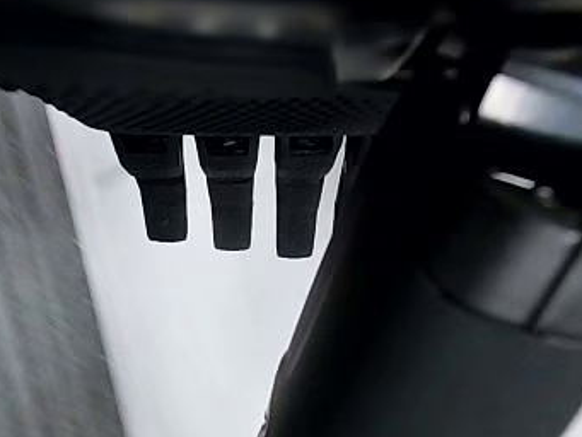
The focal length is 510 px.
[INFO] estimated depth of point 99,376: 23.7 inches.
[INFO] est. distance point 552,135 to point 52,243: 24.4 inches.
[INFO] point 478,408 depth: 2.0 inches.
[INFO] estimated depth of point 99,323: 22.8 inches.
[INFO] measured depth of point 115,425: 23.8 inches.
